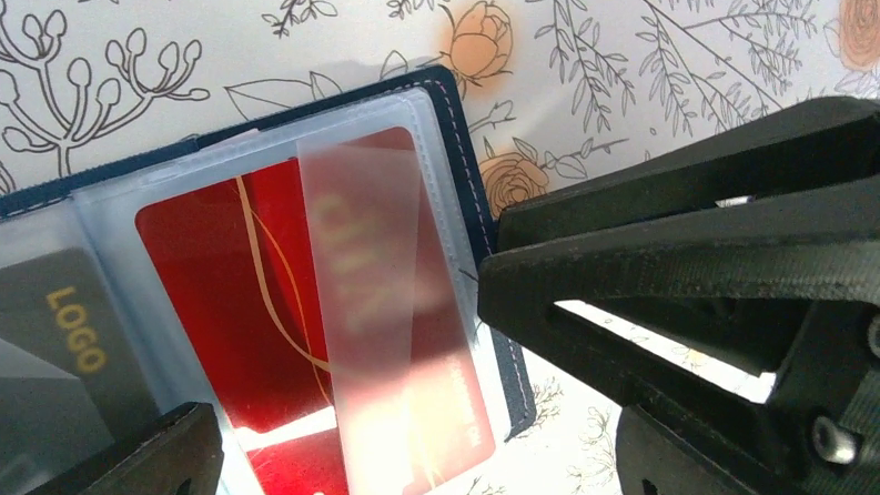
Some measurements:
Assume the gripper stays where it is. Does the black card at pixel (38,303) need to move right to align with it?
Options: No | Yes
Yes
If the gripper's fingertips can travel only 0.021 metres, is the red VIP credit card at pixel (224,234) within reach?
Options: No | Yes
No
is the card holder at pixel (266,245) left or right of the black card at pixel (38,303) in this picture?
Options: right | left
right
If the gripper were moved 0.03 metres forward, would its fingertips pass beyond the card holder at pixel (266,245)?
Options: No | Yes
Yes
